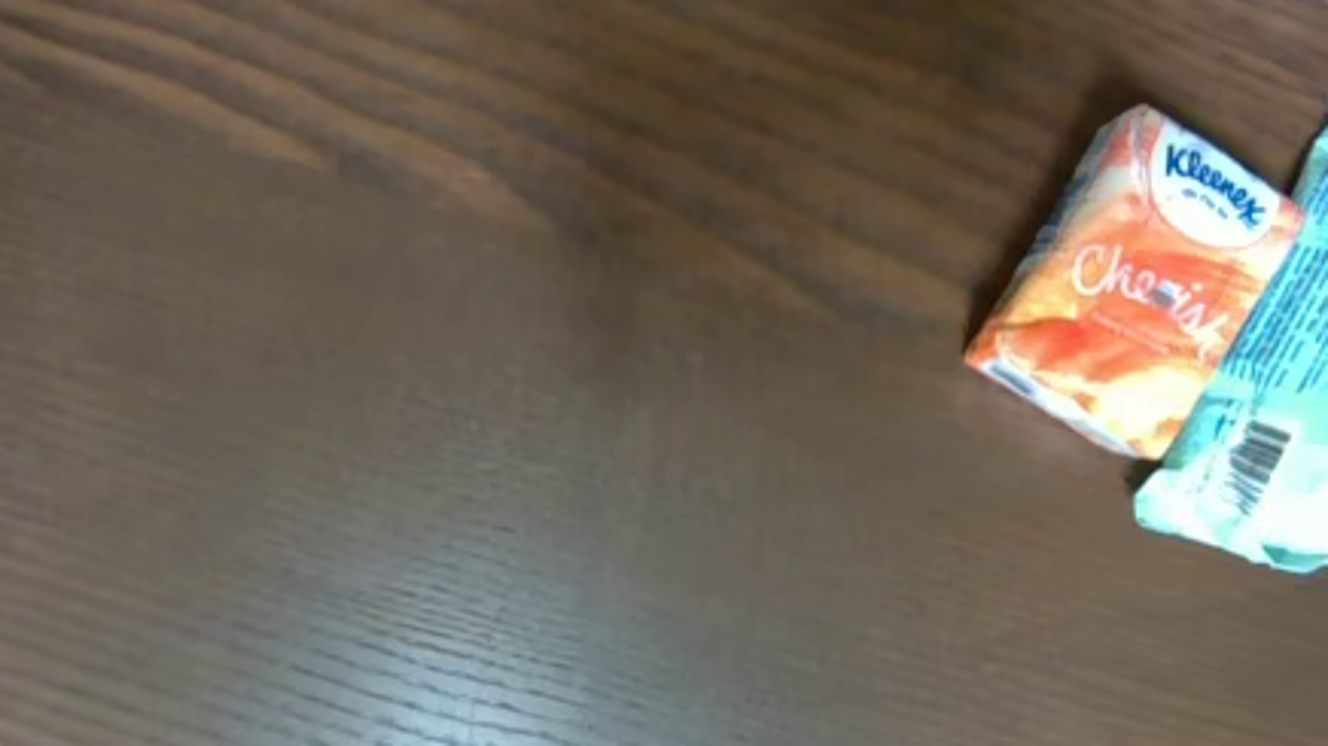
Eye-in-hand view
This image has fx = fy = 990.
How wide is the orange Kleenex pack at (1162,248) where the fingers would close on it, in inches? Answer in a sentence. Side to side, the width of the orange Kleenex pack at (1162,248) is about 2.1 inches.
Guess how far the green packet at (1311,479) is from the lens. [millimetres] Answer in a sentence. Along the camera's viewing axis, the green packet at (1311,479) is 248 millimetres out.
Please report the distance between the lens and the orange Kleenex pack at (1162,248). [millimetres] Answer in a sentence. From the lens, the orange Kleenex pack at (1162,248) is about 240 millimetres away.
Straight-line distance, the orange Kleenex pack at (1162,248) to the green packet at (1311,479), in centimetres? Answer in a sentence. The segment joining the orange Kleenex pack at (1162,248) and the green packet at (1311,479) has a length of 7.1 centimetres.
